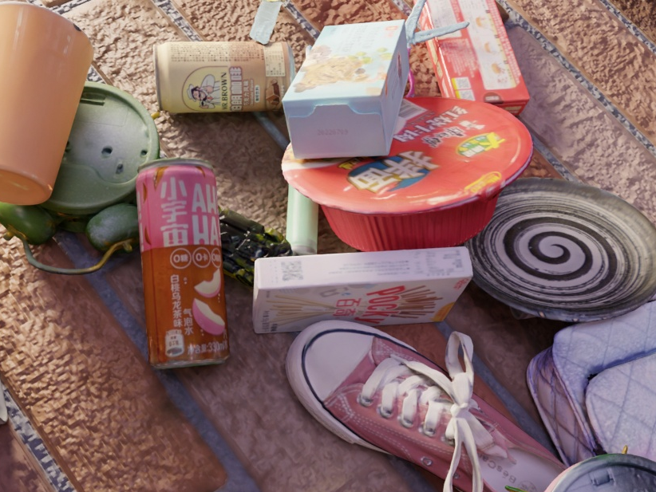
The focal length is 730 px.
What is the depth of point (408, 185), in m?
0.548
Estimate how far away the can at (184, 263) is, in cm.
53.1
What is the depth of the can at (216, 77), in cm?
63.1
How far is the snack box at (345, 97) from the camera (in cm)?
59.8
